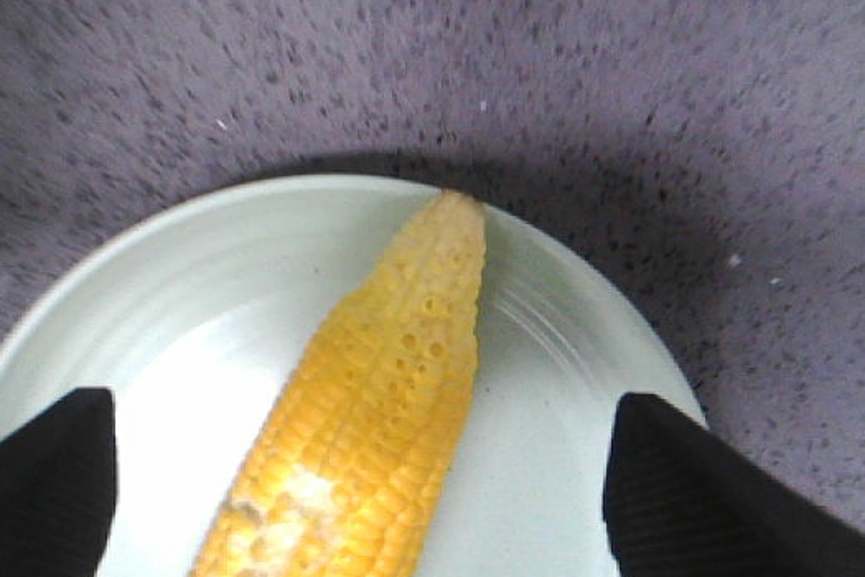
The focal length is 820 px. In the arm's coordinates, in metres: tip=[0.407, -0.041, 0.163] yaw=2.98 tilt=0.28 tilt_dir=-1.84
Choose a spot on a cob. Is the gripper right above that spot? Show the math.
Cob: at (356, 472)
Spot straight below the gripper: (352, 384)
Error right in the picture ≈ 0.001 m
Error up in the picture ≈ -0.017 m
Picture right, in the arm's axes = (cos(yaw), sin(yaw)) = (cos(2.98), sin(2.98)) = (-0.987, 0.161)
Picture up, in the arm's axes = (-sin(yaw), cos(yaw)) = (-0.161, -0.987)
Move = error right × picture right + error up × picture up = 0.001 × (-0.987, 0.161) + (-0.017) × (-0.161, -0.987) = (0.002, 0.017) m
Goal = tip + move = (0.407, -0.041) + (0.002, 0.017) = (0.409, -0.024) m
Length of the move = √(0.002² + 0.017²) = 0.017 m
Lined up (within 0.02 m)? 0.017 < 0.02, so yes
